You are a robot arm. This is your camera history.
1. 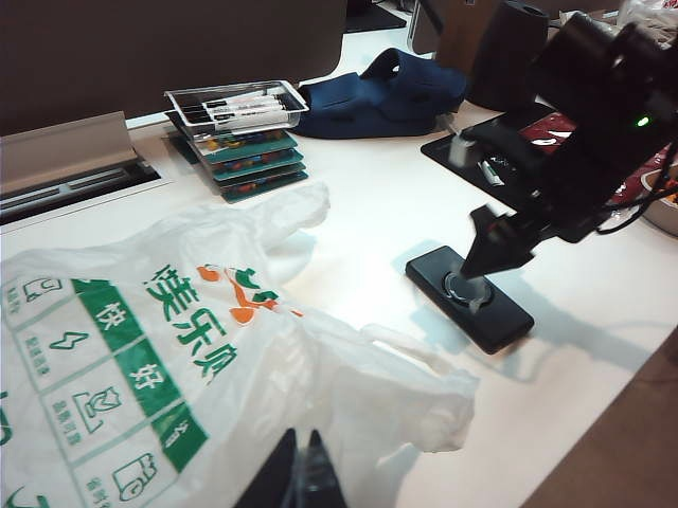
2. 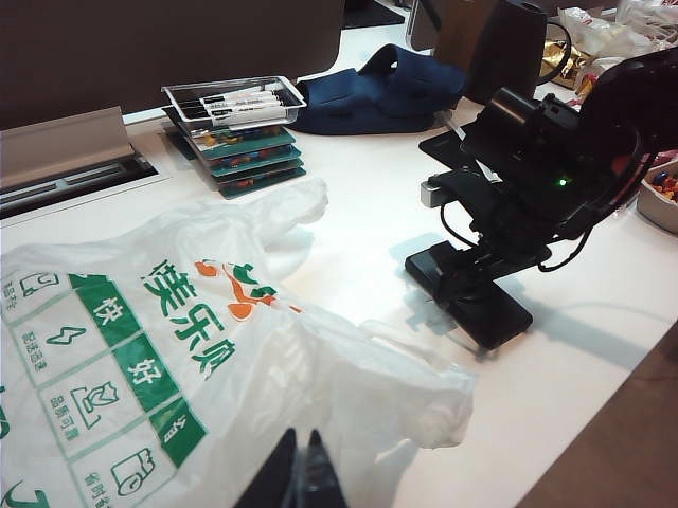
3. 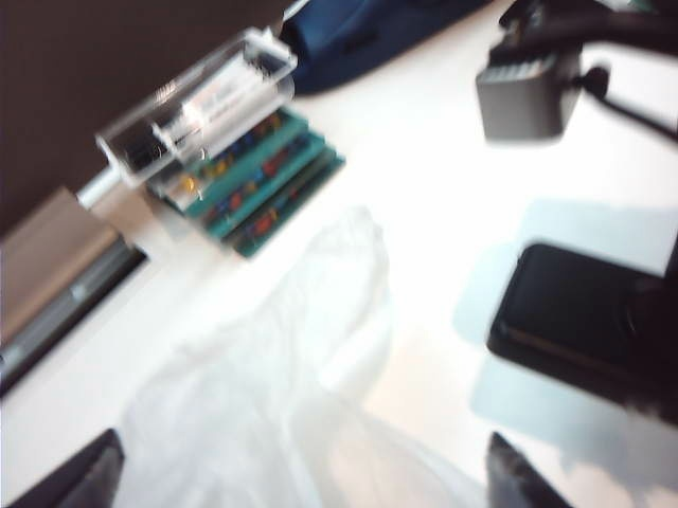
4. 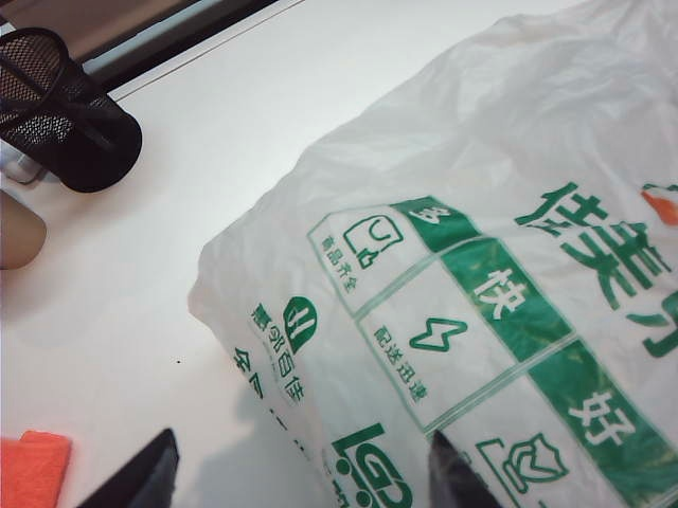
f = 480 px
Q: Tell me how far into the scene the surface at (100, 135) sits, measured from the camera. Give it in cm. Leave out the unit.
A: 39.7
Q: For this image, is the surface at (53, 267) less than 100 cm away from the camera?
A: Yep
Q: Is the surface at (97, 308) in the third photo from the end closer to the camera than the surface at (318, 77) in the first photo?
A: Yep
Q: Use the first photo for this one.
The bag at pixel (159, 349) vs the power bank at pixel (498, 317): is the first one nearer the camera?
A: Yep
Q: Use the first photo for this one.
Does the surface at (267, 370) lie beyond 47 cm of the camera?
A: Nope
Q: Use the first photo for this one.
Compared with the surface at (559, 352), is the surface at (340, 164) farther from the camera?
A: Yep
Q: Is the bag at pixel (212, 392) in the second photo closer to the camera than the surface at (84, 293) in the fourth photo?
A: Yep
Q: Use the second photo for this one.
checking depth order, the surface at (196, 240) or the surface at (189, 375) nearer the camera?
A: surface at (189, 375)
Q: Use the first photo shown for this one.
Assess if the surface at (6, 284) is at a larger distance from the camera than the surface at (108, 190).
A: Nope
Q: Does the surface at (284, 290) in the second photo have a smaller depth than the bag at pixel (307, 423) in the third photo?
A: Nope
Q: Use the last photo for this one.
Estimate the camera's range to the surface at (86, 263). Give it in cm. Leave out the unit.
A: 39.6
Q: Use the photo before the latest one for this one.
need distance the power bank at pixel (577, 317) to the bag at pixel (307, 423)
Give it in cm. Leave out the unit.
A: 17.9
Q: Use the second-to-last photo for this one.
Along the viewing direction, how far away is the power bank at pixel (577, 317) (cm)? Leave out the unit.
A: 18.1
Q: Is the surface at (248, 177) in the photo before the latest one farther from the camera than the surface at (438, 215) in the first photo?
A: Nope
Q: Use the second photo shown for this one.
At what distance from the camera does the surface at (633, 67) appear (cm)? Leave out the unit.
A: 32.7
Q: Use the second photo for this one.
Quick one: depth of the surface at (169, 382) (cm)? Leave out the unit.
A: 28.2
